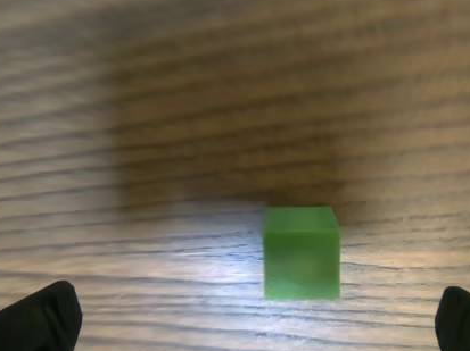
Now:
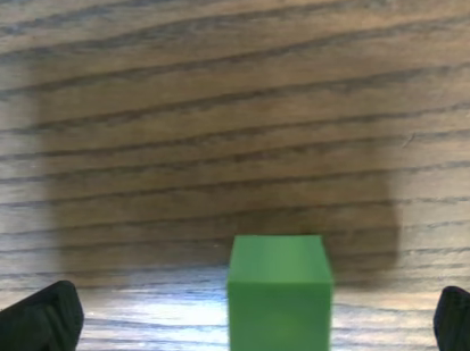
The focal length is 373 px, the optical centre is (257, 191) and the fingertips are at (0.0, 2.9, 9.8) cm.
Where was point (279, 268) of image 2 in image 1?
[301, 223]
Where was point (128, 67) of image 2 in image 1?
[185, 81]
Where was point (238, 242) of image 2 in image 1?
[269, 210]
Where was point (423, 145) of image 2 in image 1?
[408, 134]
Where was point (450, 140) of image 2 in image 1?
[428, 129]
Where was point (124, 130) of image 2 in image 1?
[182, 128]
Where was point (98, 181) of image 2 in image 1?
[162, 167]
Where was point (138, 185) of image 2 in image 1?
[192, 170]
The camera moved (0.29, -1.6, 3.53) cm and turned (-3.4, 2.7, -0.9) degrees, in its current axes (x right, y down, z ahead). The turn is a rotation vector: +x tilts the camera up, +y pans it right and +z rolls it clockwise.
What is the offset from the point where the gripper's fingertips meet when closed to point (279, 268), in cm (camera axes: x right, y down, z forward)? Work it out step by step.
Same point in image 1: (301, 223)
Lens distortion: small
With the camera's turn undone = (301, 223) rotated by (3.4, -2.7, 0.9) degrees = (283, 201)
Shift in y = 201 − 268 = -67 px
Pixels from centre = 201 − 191 = 10 px
Depth = (focal length × move down − pixels from centre × move ahead) / shift = (373 × (-1.6) − 10 × 3.53) / (-67) = (-596.8 − 35.3) / (-67) = -632.1 / (-67) = 9.4 cm
Right of the camera = (x − centre x) × depth / focal length = (279 − 257) × 9.4 / 373 = 0.6 cm
Down from the camera = (y − centre y) × depth / focal length = (268 − 191) × 9.4 / 373 = 1.9 cm
Offset = (right, down, depth) − fingertips = (0.6, 1.9, 9.4) − (0.0, 2.9, 9.8) = (0.6, -1.0, -0.4) cm
Between the fingers? yes
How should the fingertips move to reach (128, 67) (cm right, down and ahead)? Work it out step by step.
Same point in image 1: (185, 81)
Lens distortion: small
With the camera's turn undone = (185, 81) rotated by (3.4, -2.7, 0.9) degrees = (167, 54)
Shift in x = 167 − 128 = 39 px
Pixels from centre = 167 − 257 = -90 px
Depth = (focal length × move right − pixels from centre × move ahead) / shift = (373 × 0.29 − (-90) × 3.53) / 39 = (108.17 − (-317.7)) / 39 = 425.87 / 39 = 10.9 cm
Right of the camera = (x − centre x) × depth / focal length = (128 − 257) × 10.9 / 373 = -3.8 cm
Down from the camera = (y − centre y) × depth / focal length = (67 − 191) × 10.9 / 373 = -3.6 cm
Offset = (right, down, depth) − fingertips = (-3.8, -3.6, 10.9) − (0.0, 2.9, 9.8) = (-3.8, -6.5, 1.1) cm
Between the fingers? no
